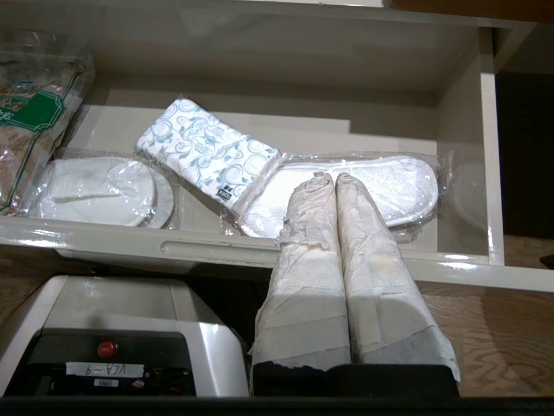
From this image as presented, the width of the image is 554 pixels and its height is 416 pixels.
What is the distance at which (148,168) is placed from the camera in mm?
515

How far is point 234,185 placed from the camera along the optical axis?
1.553 feet

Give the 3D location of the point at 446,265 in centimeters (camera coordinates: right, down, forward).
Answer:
(14.7, 5.0, 31.4)

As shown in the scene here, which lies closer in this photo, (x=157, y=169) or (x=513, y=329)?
(x=157, y=169)

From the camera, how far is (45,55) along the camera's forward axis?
0.54 meters

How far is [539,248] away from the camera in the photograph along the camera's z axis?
85.9cm

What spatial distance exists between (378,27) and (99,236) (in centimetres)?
37.5

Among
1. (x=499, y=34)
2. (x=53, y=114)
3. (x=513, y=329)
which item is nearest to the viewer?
(x=499, y=34)

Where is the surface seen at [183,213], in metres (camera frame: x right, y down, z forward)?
(-0.131, 0.008, 0.535)

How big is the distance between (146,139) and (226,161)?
124 mm

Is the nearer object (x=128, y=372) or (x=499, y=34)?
(x=499, y=34)

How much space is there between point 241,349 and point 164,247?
0.38 metres

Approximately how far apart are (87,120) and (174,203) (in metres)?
0.20

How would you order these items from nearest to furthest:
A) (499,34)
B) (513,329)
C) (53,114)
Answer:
1. (499,34)
2. (53,114)
3. (513,329)

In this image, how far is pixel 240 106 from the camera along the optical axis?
1.868 ft

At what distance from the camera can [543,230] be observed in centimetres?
87.0

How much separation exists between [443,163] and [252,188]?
0.838ft

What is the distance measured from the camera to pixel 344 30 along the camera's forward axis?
17.49 inches

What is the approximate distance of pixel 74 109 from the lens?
1.850 ft

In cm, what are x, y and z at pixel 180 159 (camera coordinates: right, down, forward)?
(-12.5, -6.4, 50.2)

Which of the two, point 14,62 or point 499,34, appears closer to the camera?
point 499,34

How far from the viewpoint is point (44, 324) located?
0.65m

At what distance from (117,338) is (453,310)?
0.70 metres
